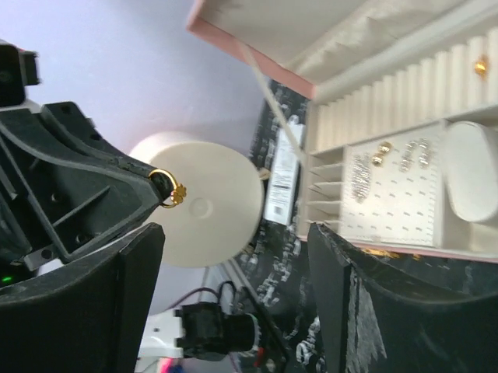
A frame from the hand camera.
Input: Should you shift left or right to be lined up with the box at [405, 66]?
Output: Right
Input: How far apart sideways are the gripper tips and the white paper tag, and in what direction?
Output: 6.5 cm right
Input: how far is the box in front of gripper along the direction its pointing
Output: Approximately 19.8 cm
Input: How far must the end effector move forward until its tips are level with the white paper tag?
Output: Approximately 29.7 cm
